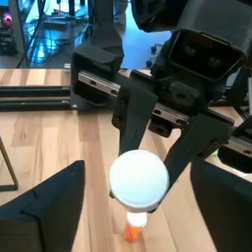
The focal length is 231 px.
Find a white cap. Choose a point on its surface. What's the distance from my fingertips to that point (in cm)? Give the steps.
Where the fingertips would meet: at (137, 170), depth ≈ 11.0 cm
White cap: at (137, 178), depth ≈ 10.0 cm
Ahead = object depth - fingertip depth = 10.0 - 11.0 = -1.0 cm
Right of the fingertips ≈ -0.1 cm
Down from the fingertips ≈ 0.2 cm
Total distance = √(ahead² + right² + down²) = √((-1.0)² + (-0.1)² + 0.2²) = 1.0 cm
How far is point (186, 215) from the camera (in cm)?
37.5
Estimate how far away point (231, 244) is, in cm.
7.5
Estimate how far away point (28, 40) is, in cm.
205.9
